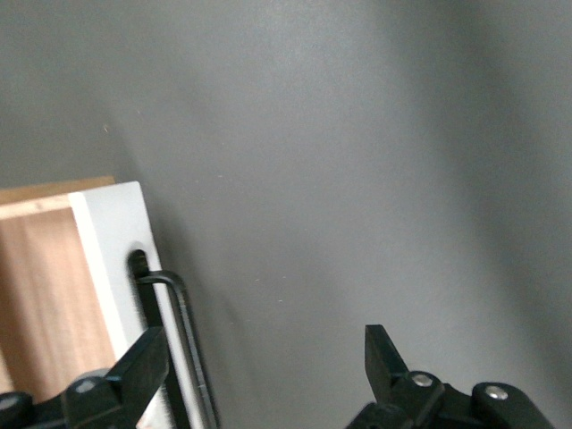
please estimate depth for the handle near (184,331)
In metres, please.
About 0.285m.

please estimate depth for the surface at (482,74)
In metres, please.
About 0.380m.

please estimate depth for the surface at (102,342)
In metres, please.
About 0.321m.

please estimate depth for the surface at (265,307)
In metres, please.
About 0.448m.

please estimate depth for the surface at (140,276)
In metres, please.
About 0.277m.

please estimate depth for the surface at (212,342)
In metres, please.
About 0.462m.

